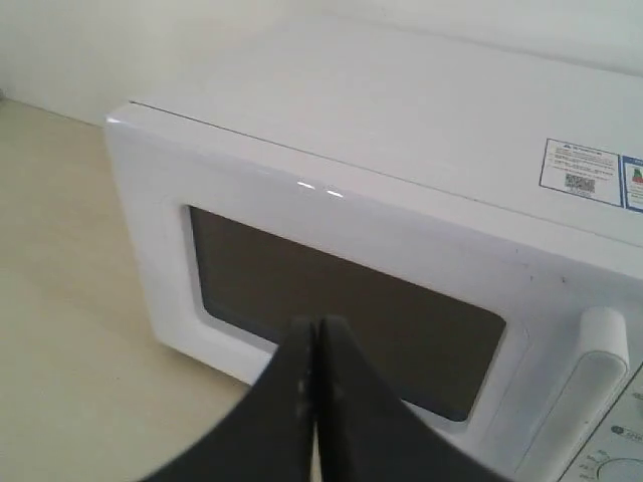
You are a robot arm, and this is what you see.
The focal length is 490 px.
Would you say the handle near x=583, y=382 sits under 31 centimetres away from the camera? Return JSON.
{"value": true}

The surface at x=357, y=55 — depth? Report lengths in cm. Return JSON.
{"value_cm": 45.8}

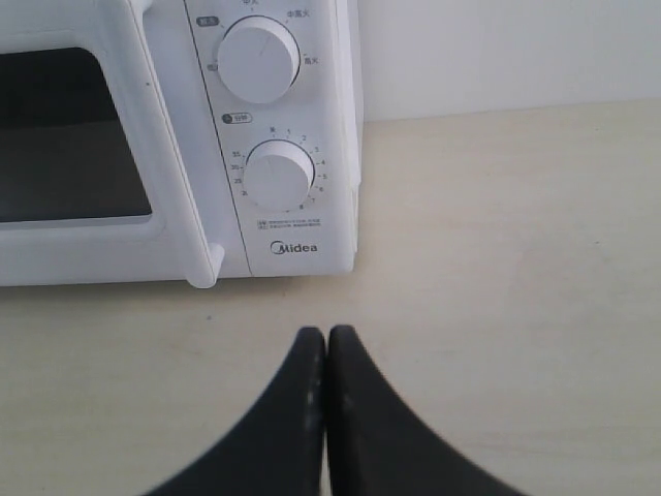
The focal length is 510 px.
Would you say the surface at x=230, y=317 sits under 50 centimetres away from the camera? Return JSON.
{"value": true}

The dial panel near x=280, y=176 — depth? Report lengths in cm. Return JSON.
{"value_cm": 32.7}

